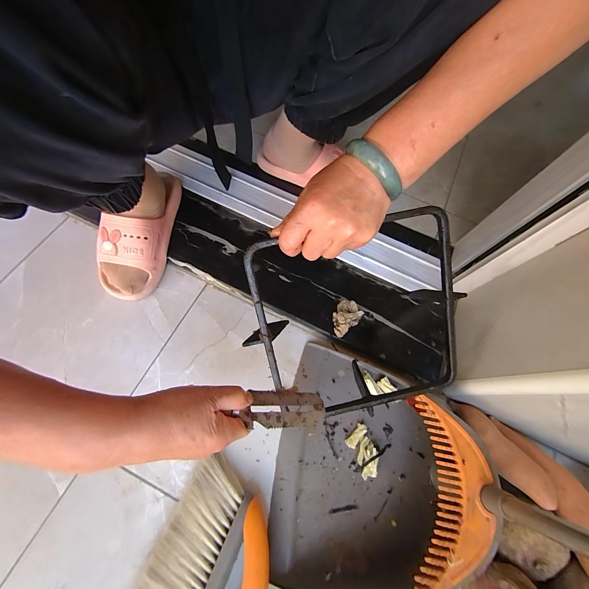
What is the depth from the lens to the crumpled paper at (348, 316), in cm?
40.0
